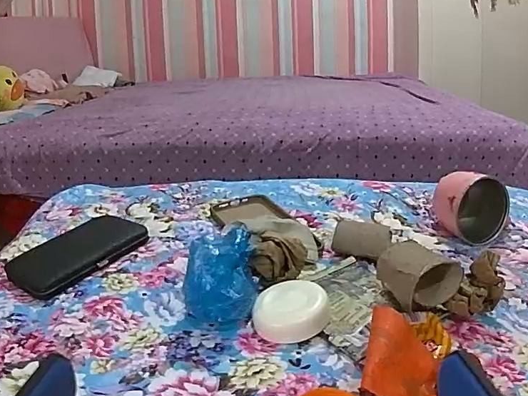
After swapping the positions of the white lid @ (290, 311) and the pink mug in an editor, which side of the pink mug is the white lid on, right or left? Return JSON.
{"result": "right"}

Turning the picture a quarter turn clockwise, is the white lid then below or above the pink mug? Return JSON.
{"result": "above"}

